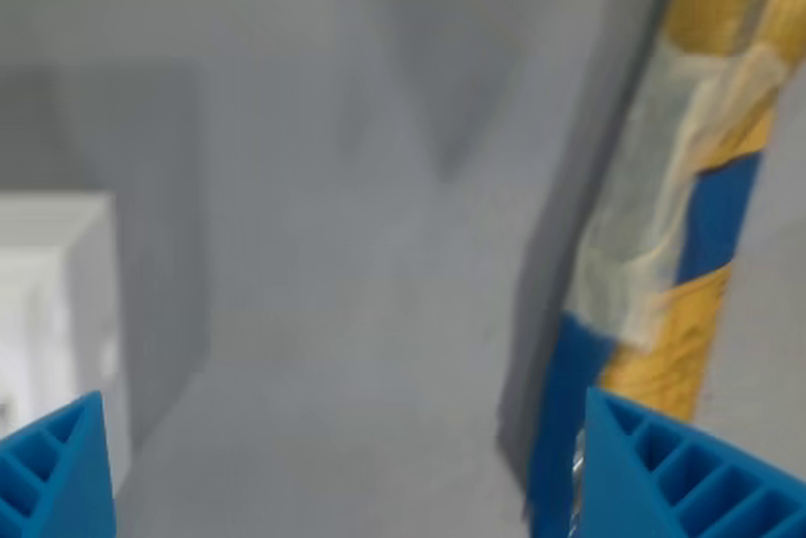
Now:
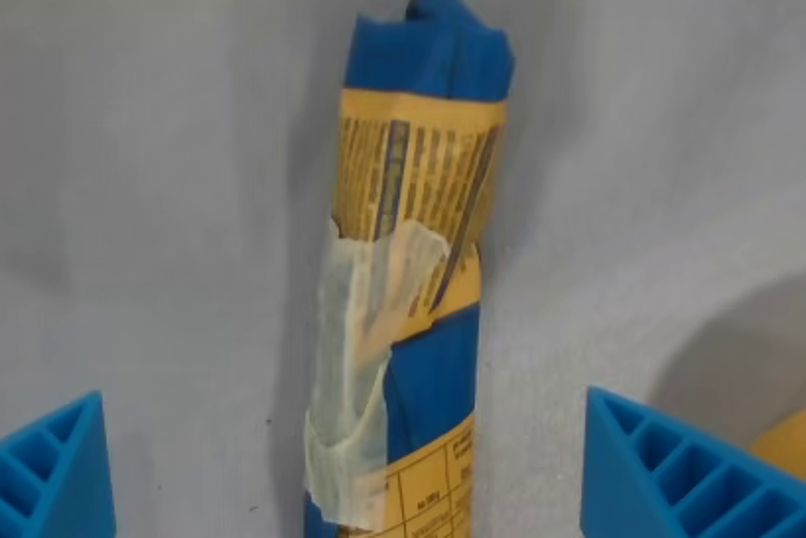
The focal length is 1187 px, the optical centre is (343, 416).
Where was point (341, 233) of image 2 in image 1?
[685, 50]
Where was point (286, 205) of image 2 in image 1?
[592, 31]
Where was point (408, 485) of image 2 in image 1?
[681, 313]
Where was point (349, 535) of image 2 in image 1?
[623, 351]
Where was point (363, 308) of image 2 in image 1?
[697, 124]
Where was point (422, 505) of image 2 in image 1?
[686, 335]
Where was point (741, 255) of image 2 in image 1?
out of view
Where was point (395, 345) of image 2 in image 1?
[700, 173]
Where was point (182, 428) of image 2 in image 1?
[438, 242]
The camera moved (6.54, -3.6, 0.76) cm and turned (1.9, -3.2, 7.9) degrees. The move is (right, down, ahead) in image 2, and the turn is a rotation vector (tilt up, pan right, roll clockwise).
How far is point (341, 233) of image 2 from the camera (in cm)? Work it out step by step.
In image 1: (685, 50)
Lens distortion: small
With the camera's turn undone = (685, 50) rotated by (-1.9, 3.2, -7.9) degrees = (702, 39)
Disparity in x = 702 - 341 = 361 px
Pixels from centre = 702 - 343 = 359 px
Depth = (focal length * move right - pixels from centre * move ahead) / disparity = (1187 * 6.54 - 359 * 0.76) / 361 = (7762.98 - 272.84) / 361 = 7490.14 / 361 = 20.7 cm
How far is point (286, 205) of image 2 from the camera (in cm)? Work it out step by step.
In image 1: (592, 31)
Lens distortion: small
With the camera's turn undone = (592, 31) rotated by (-1.9, 3.2, -7.9) degrees = (606, 35)
Disparity in x = 606 - 286 = 320 px
Pixels from centre = 606 - 343 = 263 px
Depth = (focal length * move right - pixels from centre * move ahead) / disparity = (1187 * 6.54 - 263 * 0.76) / 320 = (7762.98 - 199.88) / 320 = 7563.1 / 320 = 23.6 cm
